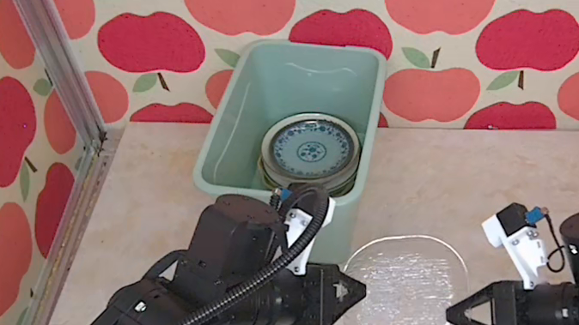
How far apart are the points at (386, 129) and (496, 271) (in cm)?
38.7
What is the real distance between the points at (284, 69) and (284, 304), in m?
0.644
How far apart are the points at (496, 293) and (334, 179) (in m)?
0.495
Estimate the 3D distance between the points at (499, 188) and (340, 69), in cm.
36.1
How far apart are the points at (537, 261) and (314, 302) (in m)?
0.235
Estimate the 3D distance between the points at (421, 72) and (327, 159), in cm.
24.3
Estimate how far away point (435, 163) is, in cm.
118.9
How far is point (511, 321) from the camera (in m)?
0.611
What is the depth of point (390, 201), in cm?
113.6
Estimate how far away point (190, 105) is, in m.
1.227
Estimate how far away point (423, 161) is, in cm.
119.7
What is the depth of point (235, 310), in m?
0.558
